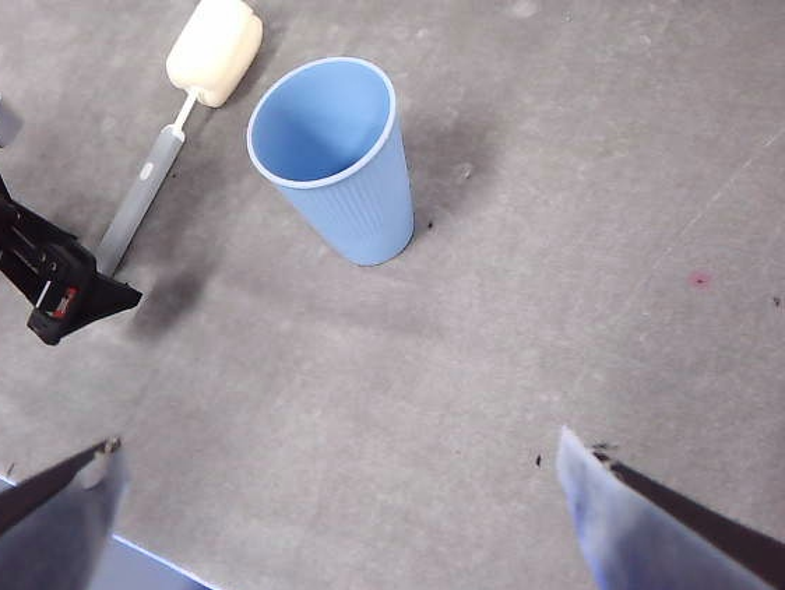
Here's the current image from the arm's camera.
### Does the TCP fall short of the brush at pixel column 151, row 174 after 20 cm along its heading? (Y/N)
Y.

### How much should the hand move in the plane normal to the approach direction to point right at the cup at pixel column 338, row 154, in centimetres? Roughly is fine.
left: 1 and up: 3

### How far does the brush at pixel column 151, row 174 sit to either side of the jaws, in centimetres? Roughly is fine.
left: 15

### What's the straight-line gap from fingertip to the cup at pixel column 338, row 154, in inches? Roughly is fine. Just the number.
12

